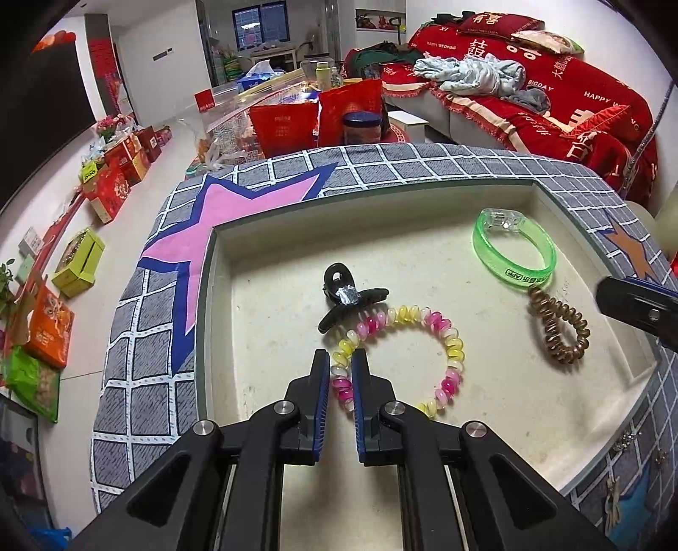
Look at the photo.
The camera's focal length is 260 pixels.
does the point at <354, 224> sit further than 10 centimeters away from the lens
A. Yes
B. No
A
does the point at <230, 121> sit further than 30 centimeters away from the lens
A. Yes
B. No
A
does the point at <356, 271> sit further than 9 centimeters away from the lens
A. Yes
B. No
A
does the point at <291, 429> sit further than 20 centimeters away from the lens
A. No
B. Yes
A
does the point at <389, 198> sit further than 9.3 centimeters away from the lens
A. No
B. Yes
B
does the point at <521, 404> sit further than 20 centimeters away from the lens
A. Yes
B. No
B
